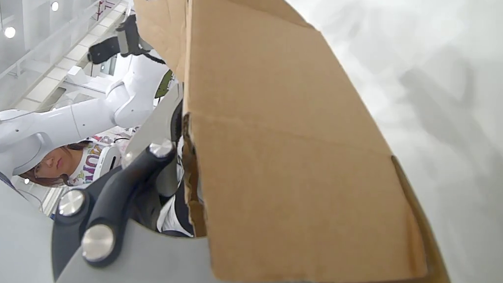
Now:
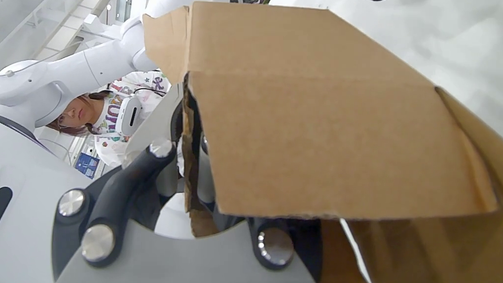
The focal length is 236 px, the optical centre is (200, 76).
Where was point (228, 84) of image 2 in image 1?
moved
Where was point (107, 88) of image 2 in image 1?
[87, 138]
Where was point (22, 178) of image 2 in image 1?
out of view
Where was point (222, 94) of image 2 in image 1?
moved
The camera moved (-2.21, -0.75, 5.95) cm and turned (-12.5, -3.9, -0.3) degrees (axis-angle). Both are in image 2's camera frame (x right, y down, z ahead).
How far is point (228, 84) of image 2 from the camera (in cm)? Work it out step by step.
Same point in image 1: it moved, so can't triangulate
Estimated depth ≈ 6.5 cm
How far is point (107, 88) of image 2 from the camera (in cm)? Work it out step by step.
Same point in image 1: (87, 138)
Lens distortion: small
Corrected for the turn = (87, 138) rotated by (12.5, 3.9, 0.3) degrees = (109, 84)
Parallax in y = 84 - 88 = -4 px, too small to triangulate
Estimated depth ≈ 98.9 cm
